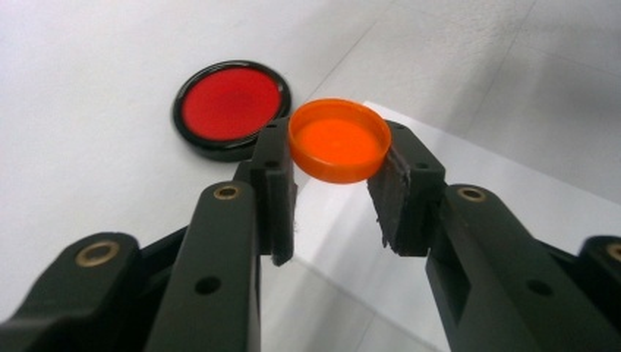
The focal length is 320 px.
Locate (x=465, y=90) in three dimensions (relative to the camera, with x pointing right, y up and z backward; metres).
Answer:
(0.096, 0.053, -0.195)

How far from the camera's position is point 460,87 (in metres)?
0.197

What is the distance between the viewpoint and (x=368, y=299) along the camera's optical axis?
13.4 cm

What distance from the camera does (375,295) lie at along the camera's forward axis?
0.135m

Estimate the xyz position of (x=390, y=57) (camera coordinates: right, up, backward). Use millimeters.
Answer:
(55, 79, -213)

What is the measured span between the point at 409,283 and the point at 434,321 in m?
0.017

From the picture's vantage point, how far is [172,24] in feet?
0.793

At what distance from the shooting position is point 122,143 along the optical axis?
183mm

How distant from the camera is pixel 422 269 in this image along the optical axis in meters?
0.140

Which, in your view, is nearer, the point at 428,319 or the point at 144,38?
the point at 428,319

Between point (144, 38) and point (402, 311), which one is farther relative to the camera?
point (144, 38)

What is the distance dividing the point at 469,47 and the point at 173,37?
0.211 meters

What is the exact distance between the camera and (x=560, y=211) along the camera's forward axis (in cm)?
15.1

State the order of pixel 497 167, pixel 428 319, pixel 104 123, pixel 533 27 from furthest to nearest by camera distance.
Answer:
pixel 533 27
pixel 104 123
pixel 497 167
pixel 428 319

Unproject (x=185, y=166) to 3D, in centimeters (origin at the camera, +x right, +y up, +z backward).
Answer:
(-6.7, 0.5, -17.2)

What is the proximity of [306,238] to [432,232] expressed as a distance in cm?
8.8

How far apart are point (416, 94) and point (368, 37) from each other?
62 millimetres

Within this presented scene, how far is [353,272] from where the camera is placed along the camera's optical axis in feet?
0.460

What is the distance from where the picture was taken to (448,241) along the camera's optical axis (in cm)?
6.1

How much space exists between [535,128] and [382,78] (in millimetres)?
91

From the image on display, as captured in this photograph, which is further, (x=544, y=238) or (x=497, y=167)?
(x=497, y=167)

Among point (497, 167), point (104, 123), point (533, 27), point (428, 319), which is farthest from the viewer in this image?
point (533, 27)

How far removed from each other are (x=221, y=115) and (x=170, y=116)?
1.58 inches
